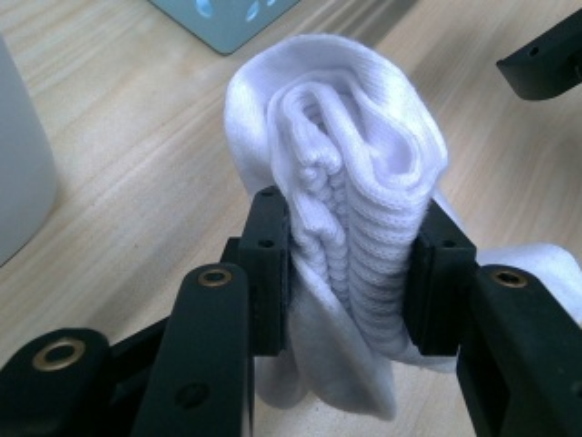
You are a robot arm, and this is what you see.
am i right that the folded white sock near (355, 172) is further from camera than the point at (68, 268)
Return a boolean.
False
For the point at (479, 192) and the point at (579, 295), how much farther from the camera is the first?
108 millimeters behind.
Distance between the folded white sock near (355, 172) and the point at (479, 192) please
Around 142 millimeters.
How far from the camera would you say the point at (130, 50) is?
It's 174 millimeters away.
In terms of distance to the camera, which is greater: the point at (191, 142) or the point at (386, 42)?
Probably the point at (386, 42).
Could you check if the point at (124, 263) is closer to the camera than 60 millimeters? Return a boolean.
False
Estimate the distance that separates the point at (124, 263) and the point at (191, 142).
Straight line: 55 millimeters.
